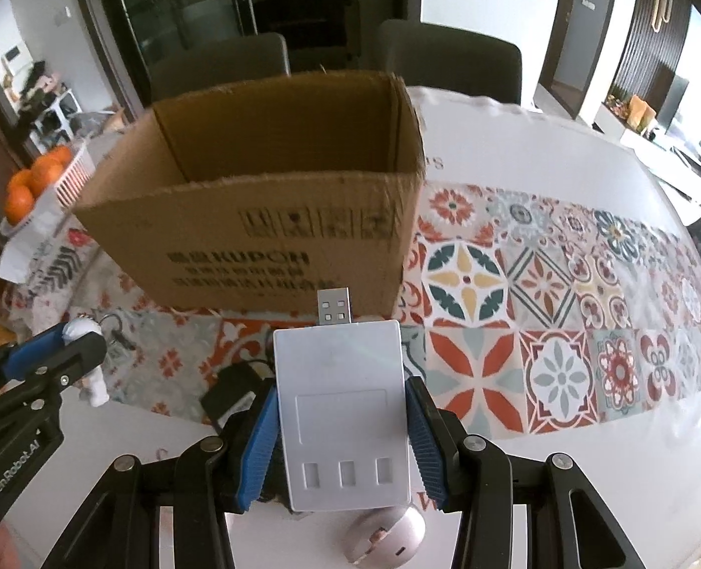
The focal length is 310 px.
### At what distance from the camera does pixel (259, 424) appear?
8.5 centimeters.

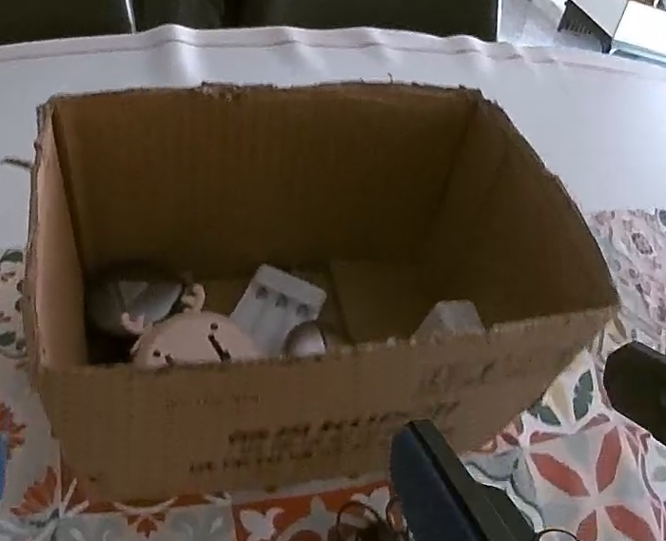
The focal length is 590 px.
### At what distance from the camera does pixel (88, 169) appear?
27.4 centimeters.

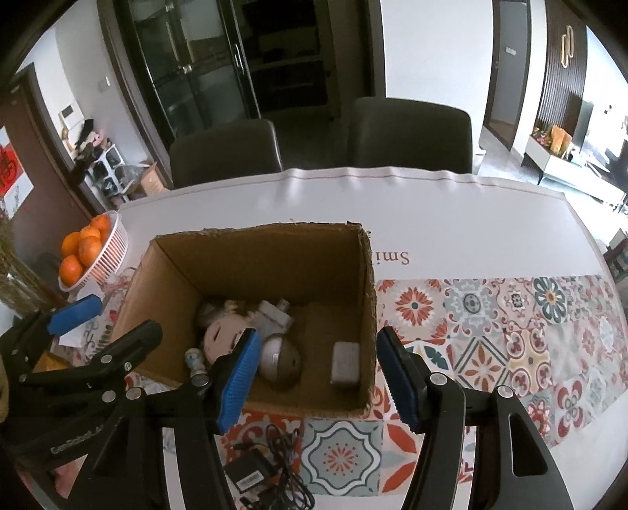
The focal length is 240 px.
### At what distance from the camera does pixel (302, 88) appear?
239.0 centimeters.

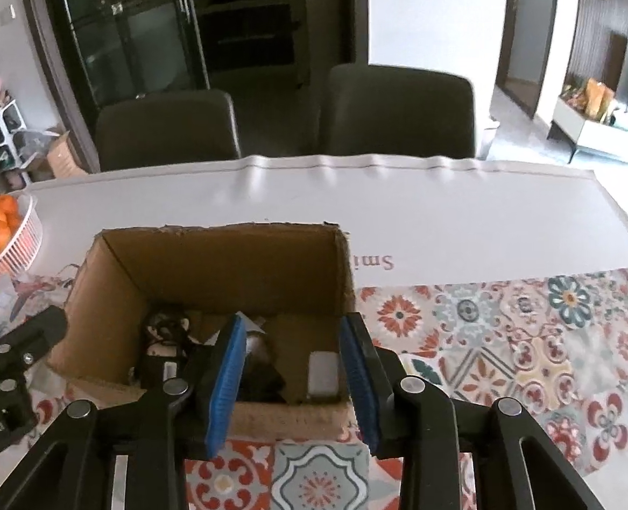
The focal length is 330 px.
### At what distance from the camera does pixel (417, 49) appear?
112.5 centimeters.

